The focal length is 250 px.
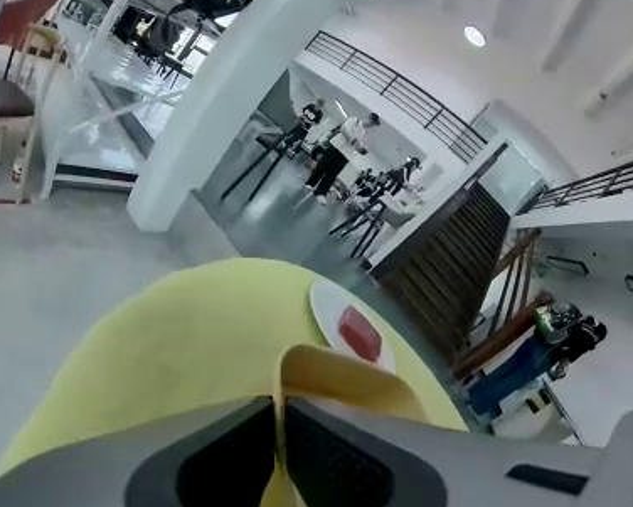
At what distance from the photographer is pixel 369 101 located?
581.6 cm

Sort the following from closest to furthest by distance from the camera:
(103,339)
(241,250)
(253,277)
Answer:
(103,339) → (253,277) → (241,250)

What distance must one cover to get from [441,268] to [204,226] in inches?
120.29

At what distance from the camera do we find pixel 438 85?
5.343m

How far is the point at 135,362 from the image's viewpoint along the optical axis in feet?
0.329

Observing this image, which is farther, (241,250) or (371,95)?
(371,95)

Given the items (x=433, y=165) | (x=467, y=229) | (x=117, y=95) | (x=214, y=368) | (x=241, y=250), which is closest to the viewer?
(x=214, y=368)

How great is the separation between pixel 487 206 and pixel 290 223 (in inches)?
198.03

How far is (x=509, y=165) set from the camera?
5325 millimetres

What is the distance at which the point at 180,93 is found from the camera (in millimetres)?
1021

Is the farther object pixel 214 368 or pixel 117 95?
pixel 117 95

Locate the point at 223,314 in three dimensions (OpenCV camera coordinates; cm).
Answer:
(-6.7, 4.4, 17.0)

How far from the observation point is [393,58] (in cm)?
548.8

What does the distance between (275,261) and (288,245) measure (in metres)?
1.337

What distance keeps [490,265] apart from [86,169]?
4945 mm

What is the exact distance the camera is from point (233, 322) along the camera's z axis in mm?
171

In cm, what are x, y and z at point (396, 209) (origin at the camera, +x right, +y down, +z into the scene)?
(81.1, -44.5, 254.2)

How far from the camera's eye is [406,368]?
1.247 ft

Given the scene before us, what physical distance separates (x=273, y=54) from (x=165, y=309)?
1183mm

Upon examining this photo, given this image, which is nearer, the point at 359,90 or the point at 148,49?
the point at 148,49

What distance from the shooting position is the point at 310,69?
611.7 centimetres

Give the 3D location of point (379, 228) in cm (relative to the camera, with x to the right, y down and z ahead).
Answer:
(72.1, -29.1, 288.9)

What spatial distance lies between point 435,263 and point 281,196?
7.108 ft
